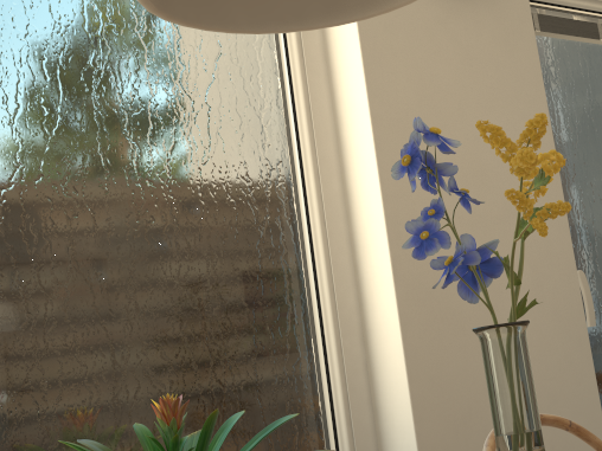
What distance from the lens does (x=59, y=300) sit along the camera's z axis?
2187mm

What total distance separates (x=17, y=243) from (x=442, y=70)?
45.9 inches

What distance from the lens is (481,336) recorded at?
2.67ft

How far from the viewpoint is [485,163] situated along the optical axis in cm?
274

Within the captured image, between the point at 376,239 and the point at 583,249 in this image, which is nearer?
the point at 376,239

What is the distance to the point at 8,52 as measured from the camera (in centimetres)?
222

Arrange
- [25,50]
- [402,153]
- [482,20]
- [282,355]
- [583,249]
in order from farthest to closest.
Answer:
1. [583,249]
2. [482,20]
3. [282,355]
4. [25,50]
5. [402,153]

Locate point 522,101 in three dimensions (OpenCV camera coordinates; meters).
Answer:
(0.61, -0.35, 2.87)

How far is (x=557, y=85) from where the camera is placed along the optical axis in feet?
10.4

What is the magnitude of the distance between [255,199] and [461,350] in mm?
620

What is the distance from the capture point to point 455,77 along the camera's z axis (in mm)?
2731

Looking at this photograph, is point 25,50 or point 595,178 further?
point 595,178

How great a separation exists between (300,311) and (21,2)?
93cm

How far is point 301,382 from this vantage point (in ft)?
8.16

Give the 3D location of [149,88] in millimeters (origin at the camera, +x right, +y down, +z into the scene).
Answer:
(-339, -311, 2395)

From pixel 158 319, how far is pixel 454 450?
76cm

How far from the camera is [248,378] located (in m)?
2.41

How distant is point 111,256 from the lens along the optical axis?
227 cm

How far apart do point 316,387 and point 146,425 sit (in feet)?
1.45

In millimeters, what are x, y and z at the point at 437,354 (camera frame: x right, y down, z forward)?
(327, 307, 2513)

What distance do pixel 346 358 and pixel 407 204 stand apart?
0.39m

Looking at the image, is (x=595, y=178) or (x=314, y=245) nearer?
(x=314, y=245)

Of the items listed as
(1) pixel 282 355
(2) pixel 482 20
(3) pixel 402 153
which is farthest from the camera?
(2) pixel 482 20
